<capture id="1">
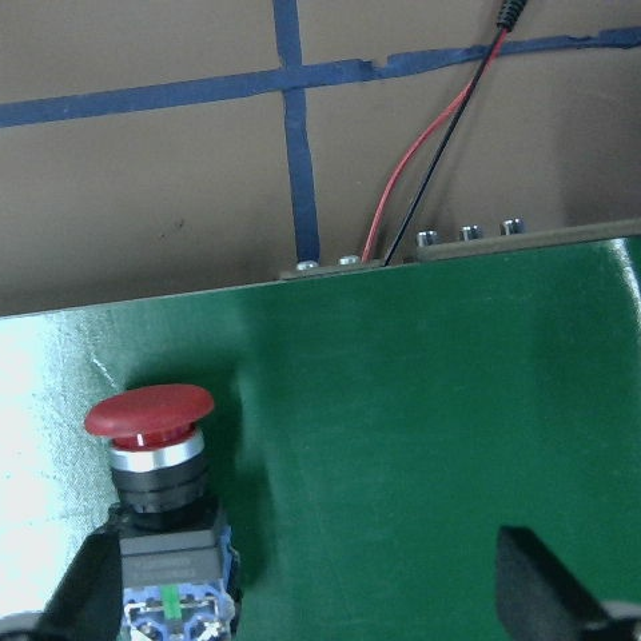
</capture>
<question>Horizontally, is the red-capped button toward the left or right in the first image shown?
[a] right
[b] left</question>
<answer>b</answer>
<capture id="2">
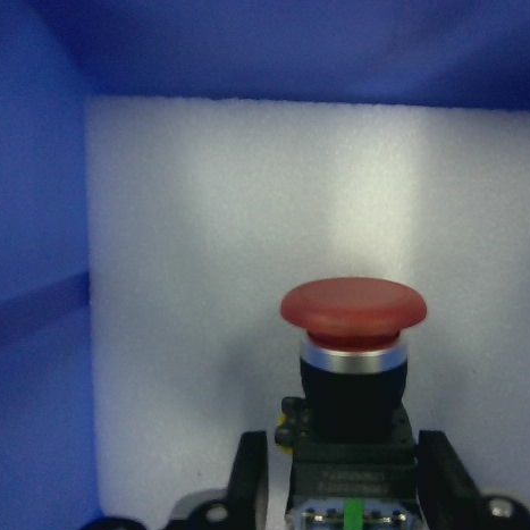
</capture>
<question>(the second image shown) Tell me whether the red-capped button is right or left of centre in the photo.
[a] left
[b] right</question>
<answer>b</answer>
